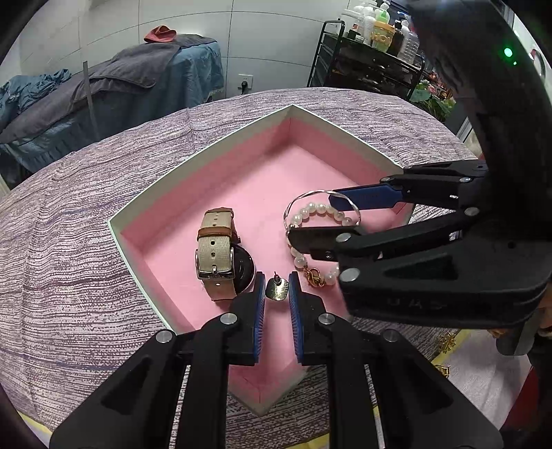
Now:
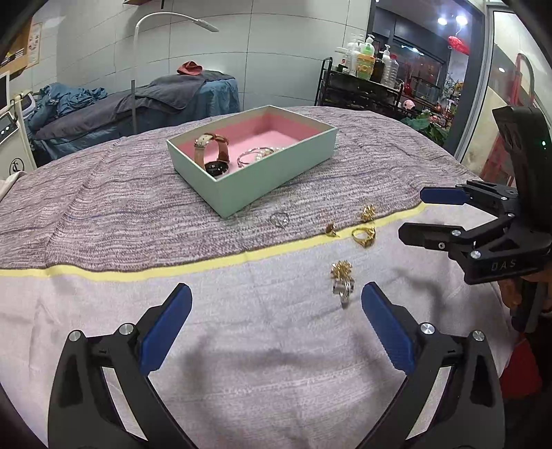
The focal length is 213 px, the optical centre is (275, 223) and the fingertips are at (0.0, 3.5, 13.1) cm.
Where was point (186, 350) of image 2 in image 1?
out of view
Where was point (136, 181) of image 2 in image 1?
[86, 289]
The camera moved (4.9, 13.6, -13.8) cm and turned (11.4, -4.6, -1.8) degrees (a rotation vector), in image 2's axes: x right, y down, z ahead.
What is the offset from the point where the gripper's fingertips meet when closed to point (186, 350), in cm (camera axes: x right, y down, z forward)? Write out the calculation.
Same point in image 1: out of view, so can't triangulate
Depth ≈ 11.4 cm
Right of the camera ≈ -6.0 cm
Down from the camera ≈ 8.5 cm
Offset = (right, down, depth) - fingertips = (-6.0, 8.5, 11.4) - (0.0, 3.5, 13.1) = (-6.0, 5.0, -1.7) cm
Between the fingers? no
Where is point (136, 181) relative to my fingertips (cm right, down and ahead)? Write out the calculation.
Same point in image 1: (86, 289)
Lens distortion: too large to triangulate
Depth ≈ 25.8 cm
Right of the camera ≈ -20.3 cm
Down from the camera ≈ -6.0 cm
Offset = (right, down, depth) - fingertips = (-20.3, -6.0, 25.8) - (0.0, 3.5, 13.1) = (-20.3, -9.5, 12.7) cm
Between the fingers? no
